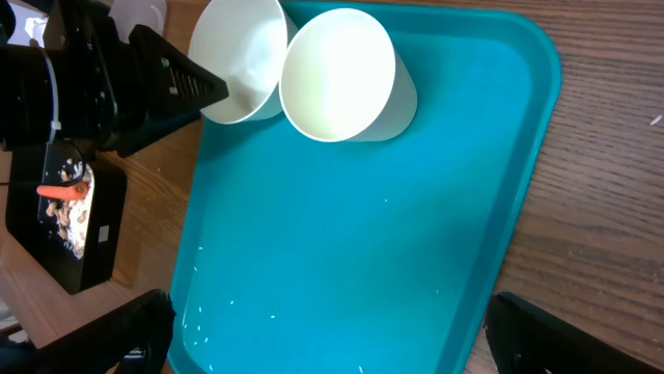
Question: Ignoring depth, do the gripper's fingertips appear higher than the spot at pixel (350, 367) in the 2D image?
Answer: Yes.

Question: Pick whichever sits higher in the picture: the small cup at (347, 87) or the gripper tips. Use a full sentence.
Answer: The small cup at (347, 87) is higher in the picture.

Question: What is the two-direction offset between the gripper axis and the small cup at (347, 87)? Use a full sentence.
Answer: The horizontal and vertical correction to target the small cup at (347, 87) is 0.009 m right and 0.042 m up.

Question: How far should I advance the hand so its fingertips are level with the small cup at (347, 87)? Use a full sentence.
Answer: Ignoring sideways offset, the small cup at (347, 87) is ahead of the fingertips along the approach axis by 0.128 m.

